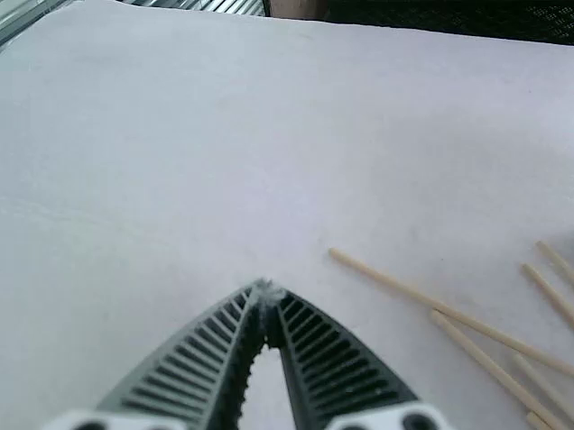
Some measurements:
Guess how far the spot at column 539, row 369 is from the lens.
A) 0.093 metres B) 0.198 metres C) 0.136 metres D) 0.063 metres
B
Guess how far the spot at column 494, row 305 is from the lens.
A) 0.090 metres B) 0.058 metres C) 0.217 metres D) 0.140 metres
C
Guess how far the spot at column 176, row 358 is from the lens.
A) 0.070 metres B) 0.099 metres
B
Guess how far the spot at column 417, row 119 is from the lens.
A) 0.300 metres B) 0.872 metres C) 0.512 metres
A
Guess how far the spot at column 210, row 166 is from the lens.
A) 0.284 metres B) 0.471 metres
A
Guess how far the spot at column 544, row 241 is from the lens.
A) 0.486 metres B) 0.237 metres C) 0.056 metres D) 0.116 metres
B
